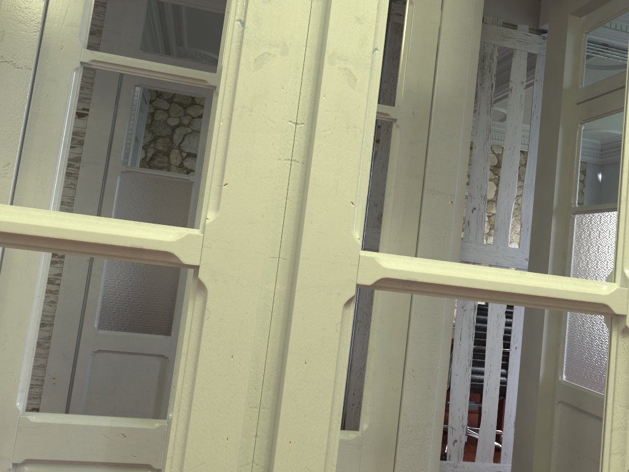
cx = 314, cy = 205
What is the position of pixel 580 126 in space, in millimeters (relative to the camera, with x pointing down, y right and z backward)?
(-417, 1411, -2882)

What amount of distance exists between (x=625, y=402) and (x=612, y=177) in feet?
7.41

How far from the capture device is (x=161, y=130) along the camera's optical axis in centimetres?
287

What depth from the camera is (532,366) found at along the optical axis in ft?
9.32

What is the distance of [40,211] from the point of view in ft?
1.75

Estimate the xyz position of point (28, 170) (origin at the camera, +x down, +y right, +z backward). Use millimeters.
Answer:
(-84, -690, -1312)

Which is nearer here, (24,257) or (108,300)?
(24,257)

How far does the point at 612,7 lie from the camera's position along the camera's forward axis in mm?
2751

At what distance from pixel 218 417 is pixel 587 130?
2.81m

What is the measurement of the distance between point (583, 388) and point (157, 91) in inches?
102

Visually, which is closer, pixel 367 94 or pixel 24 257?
pixel 367 94

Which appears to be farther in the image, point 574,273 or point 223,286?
point 574,273

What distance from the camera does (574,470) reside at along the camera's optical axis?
2.58 m

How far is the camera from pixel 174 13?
293 cm

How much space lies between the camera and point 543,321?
2810 millimetres

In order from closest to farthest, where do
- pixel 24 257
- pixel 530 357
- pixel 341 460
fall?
pixel 24 257, pixel 341 460, pixel 530 357

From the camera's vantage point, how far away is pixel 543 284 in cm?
63

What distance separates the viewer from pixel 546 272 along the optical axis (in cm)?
284

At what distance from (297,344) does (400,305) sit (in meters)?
0.97

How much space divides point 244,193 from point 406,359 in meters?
1.06

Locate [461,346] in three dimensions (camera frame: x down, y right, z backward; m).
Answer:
(0.82, 0.85, -3.15)

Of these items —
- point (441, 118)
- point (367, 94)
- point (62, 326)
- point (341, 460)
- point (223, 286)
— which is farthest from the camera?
point (62, 326)

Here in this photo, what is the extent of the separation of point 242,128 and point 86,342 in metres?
2.51
